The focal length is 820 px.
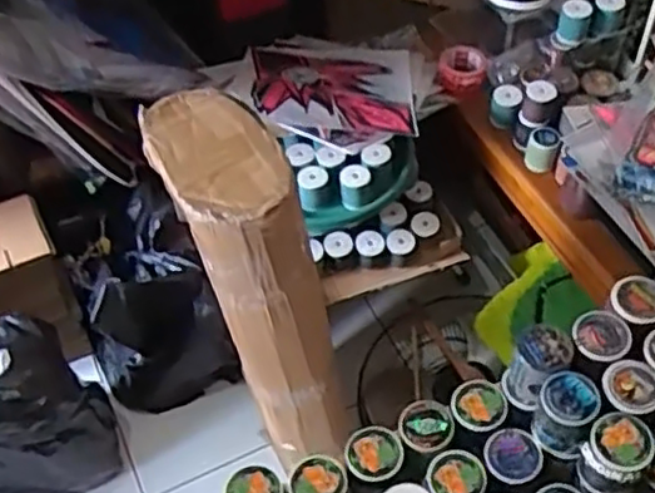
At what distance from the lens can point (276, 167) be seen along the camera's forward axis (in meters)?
1.027

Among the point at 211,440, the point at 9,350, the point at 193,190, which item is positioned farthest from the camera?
the point at 211,440

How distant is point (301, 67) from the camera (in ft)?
5.432

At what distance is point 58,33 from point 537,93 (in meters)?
0.876

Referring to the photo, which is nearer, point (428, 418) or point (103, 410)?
point (428, 418)

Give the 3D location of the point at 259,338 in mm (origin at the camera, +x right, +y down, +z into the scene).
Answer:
(-96, 132, 1180)

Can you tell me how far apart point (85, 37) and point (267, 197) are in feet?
2.518

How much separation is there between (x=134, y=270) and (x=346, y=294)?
42.1cm

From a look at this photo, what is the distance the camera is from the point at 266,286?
3.470 feet

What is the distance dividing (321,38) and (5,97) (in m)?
0.656

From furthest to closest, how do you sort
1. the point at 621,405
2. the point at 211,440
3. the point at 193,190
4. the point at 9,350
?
the point at 211,440 > the point at 9,350 > the point at 193,190 > the point at 621,405

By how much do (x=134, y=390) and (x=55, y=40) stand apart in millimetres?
736

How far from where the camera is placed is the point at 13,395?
1.338 metres

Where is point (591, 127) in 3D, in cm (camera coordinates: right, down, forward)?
(45.4, -20.4, 138.2)

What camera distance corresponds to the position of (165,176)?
105.3 cm

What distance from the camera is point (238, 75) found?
5.461 ft

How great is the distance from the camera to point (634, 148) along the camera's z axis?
4.133 ft

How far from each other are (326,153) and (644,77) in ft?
2.016

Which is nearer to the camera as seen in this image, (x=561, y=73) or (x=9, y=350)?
(x=9, y=350)

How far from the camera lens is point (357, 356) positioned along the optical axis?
6.053ft

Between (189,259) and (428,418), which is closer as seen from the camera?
(428,418)

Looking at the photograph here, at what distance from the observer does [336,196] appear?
153.8 centimetres

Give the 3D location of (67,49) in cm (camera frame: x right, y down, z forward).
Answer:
(-45.3, -34.2, 147.3)
